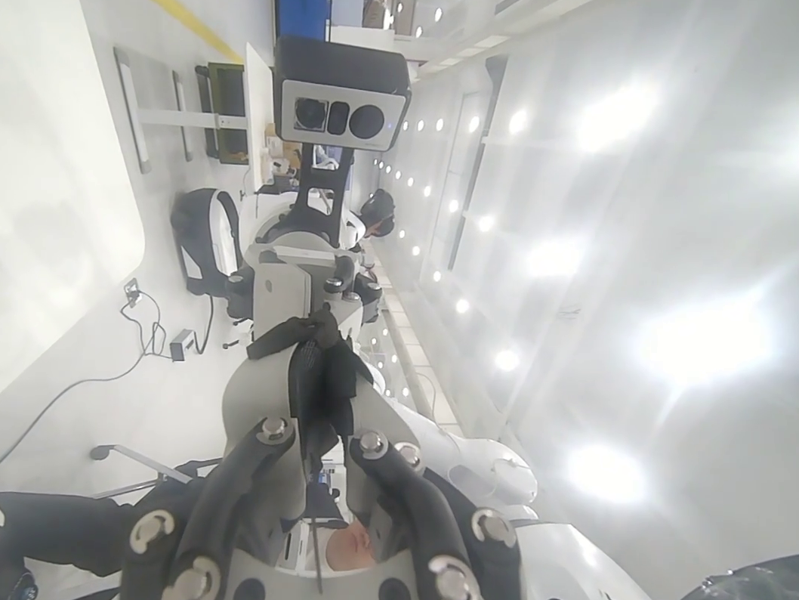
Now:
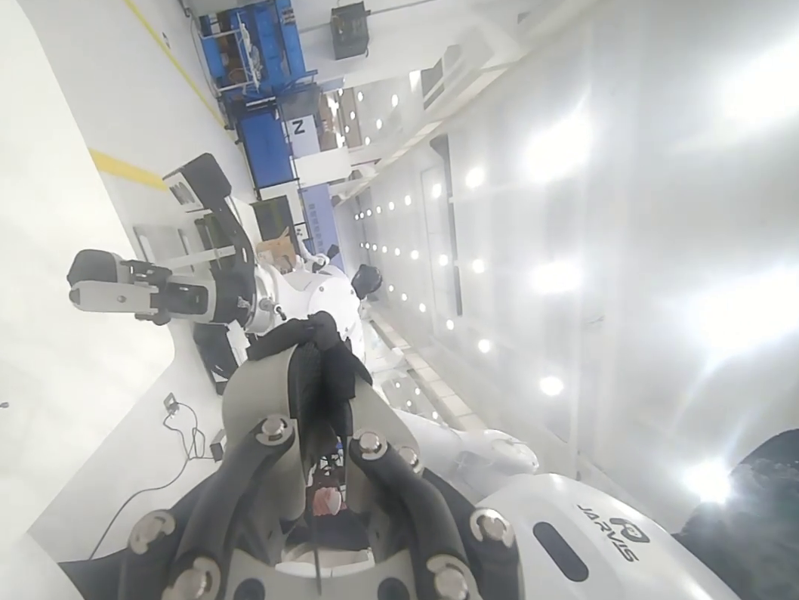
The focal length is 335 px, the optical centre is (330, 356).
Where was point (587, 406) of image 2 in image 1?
[532, 388]
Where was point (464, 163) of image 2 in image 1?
[513, 99]
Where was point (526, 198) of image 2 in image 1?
[561, 163]
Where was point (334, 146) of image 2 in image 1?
[379, 25]
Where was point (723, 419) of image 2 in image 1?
[640, 429]
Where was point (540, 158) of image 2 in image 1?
[593, 121]
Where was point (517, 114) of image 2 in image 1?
[591, 56]
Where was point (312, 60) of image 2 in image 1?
out of view
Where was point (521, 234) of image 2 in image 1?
[540, 203]
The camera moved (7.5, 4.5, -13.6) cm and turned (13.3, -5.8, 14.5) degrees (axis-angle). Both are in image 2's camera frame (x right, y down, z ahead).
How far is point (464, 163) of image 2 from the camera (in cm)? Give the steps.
Same point in image 1: (513, 99)
Lens distortion: small
Corrected for the turn = (513, 99) rotated by (-13.3, 5.8, -14.5) degrees = (472, 161)
Parallax in x = 472 - 464 = 8 px, too small to triangulate
Depth ~ 533.8 cm
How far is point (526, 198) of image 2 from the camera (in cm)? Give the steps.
Same point in image 1: (561, 163)
Lens distortion: small
Corrected for the turn = (561, 163) rotated by (-13.3, 5.8, -14.5) degrees = (538, 196)
Parallax in x = 538 - 526 = 12 px
Pixels from centre = 538 - 330 = 208 px
Depth = (focal length * move right - pixels from centre * move ahead) / parallax = (335 * 7.5 - 208 * (-13.6)) / 12 = (2512.5 - (-2828.8)) / 12 = 5341.3 / 12 = 445.1 cm
